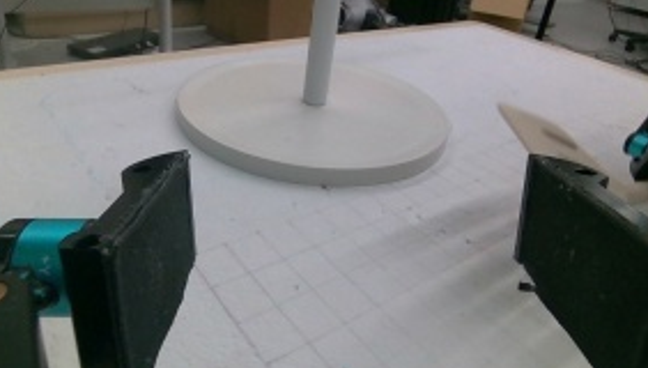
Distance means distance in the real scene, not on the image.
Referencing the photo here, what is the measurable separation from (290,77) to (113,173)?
0.615 ft

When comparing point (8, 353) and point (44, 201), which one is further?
point (44, 201)

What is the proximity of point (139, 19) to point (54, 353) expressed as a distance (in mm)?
2502

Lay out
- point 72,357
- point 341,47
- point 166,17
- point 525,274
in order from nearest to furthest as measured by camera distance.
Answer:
1. point 72,357
2. point 525,274
3. point 341,47
4. point 166,17

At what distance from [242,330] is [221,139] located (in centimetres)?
14.8

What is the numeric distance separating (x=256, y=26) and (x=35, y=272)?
2.387 metres

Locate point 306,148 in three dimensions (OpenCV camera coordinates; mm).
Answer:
(-12, -24, 328)

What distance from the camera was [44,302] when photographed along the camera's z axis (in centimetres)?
7.3

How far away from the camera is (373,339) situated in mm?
216

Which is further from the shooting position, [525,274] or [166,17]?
[166,17]

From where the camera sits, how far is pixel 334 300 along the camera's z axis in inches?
9.13

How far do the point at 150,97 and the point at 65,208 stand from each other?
0.503 feet

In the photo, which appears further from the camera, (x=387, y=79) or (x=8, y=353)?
(x=387, y=79)

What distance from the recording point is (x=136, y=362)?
0.075m

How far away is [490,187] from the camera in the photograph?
33.5cm

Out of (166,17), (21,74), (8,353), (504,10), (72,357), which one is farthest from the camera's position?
(504,10)

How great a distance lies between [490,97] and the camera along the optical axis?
482 mm

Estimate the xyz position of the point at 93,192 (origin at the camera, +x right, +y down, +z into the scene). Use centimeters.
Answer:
(-13.1, 0.4, 27.9)

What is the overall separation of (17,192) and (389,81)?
30.8 centimetres

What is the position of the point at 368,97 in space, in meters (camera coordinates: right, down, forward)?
(0.037, -0.072, 0.415)

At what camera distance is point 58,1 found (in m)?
1.760

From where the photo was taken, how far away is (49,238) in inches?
2.96

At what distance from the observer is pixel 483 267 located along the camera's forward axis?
264mm
